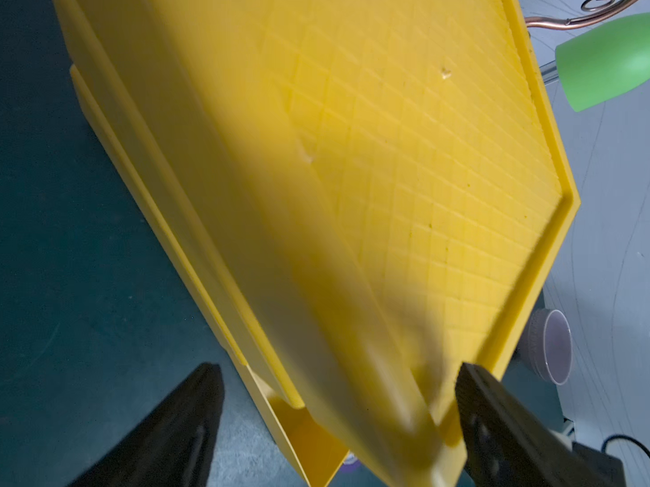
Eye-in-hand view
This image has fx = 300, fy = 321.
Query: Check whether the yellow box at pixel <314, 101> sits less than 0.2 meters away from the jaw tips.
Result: Yep
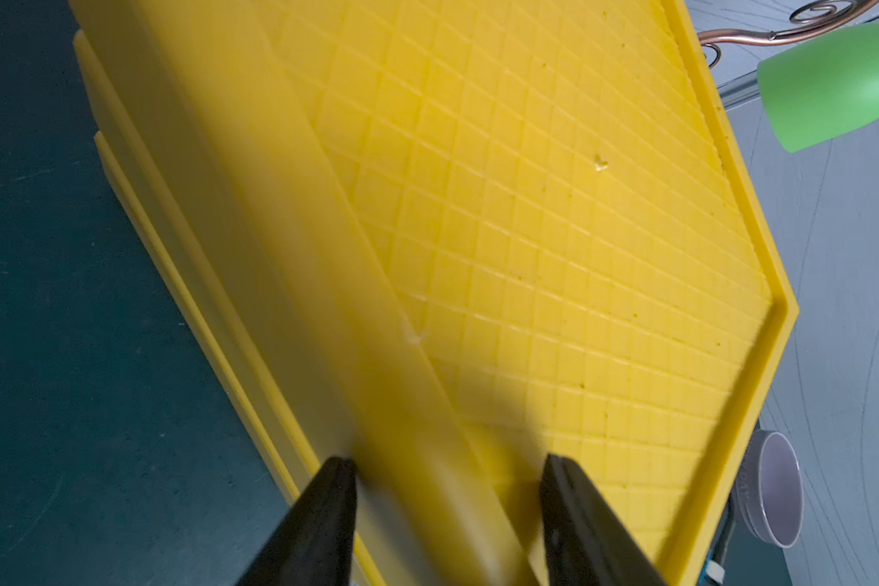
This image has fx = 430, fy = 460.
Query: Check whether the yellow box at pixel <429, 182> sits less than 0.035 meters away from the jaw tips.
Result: Nope
